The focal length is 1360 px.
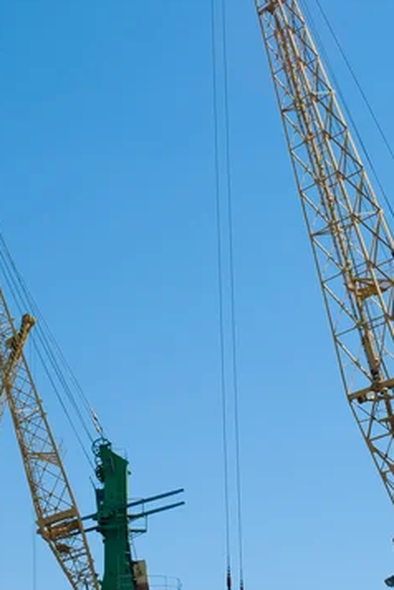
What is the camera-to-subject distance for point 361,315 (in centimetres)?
6420

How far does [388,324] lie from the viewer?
6361cm

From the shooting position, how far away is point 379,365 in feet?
208

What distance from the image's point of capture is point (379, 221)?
64493mm

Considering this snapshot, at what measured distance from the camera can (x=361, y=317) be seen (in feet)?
211

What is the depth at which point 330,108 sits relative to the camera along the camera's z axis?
66492 mm

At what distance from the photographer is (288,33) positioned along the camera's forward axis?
6728 centimetres
